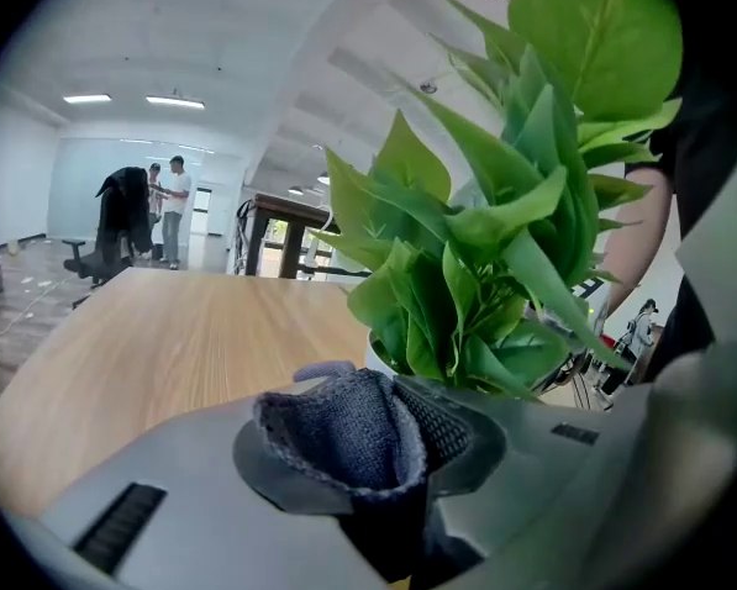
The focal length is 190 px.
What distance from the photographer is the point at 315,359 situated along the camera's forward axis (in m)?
0.273

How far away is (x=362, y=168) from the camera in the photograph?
4970 millimetres

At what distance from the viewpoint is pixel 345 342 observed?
34.1 centimetres

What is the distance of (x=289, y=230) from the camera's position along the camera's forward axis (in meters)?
0.672

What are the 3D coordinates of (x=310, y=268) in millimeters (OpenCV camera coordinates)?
(-248, -113, 772)

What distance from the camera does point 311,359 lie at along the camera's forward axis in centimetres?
27.1

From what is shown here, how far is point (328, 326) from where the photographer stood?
38.2 centimetres

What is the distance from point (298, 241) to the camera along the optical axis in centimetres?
70.1

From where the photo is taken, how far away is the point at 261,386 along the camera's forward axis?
19.6 centimetres

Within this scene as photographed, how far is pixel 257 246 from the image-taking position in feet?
1.994
